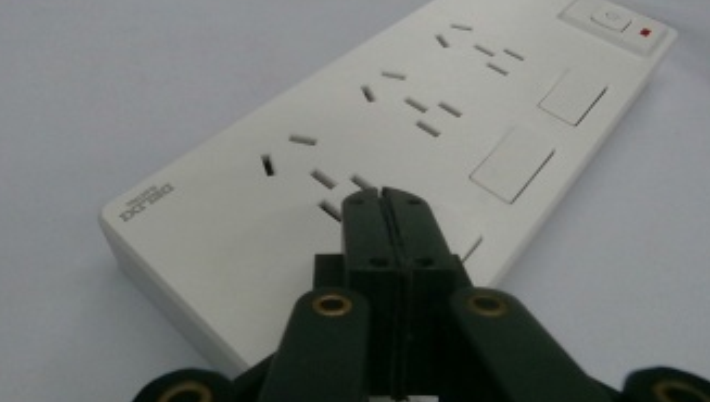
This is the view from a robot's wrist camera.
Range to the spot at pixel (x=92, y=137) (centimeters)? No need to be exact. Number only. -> 16
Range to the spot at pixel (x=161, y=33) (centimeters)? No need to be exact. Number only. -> 20
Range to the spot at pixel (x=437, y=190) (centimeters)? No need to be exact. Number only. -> 13
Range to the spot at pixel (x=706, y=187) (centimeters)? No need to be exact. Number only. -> 18
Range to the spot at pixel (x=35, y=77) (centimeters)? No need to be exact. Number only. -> 18
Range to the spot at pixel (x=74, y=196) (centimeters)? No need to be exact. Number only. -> 15
